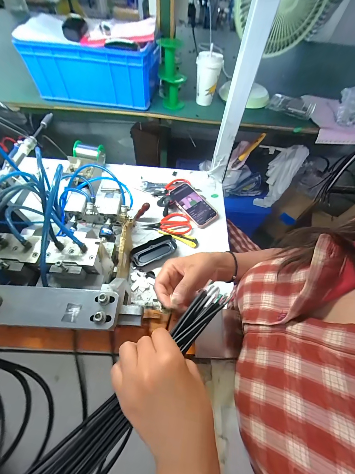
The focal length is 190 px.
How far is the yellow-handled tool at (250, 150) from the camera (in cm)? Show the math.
Edges: (264, 132), (233, 168)
True size across the line of sight: about 20.4 cm
Apparent size = sqrt((264 - 233)^2 + (168 - 132)^2) = 48 px
Distance = focal length * true size / apparent size = 190 * 20.4 / 48 = 80.7 cm
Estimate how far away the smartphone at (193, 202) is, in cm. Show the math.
Edges: (175, 187), (211, 223)
True size across the line of sight: about 14.9 cm
Apparent size = sqrt((211 - 175)^2 + (223 - 187)^2) = 51 px
Distance = focal length * true size / apparent size = 190 * 14.9 / 51 = 55.5 cm
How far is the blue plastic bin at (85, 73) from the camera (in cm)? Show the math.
Edges: (13, 46), (159, 54)
True size across the line of sight: about 43.3 cm
Apparent size = sqrt((159 - 13)^2 + (54 - 46)^2) = 146 px
Distance = focal length * true size / apparent size = 190 * 43.3 / 146 = 56.3 cm
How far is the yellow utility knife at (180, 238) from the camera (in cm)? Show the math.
Edges: (158, 229), (197, 247)
True size across the line of sight: about 11.5 cm
Apparent size = sqrt((197 - 158)^2 + (247 - 229)^2) = 43 px
Distance = focal length * true size / apparent size = 190 * 11.5 / 43 = 50.8 cm
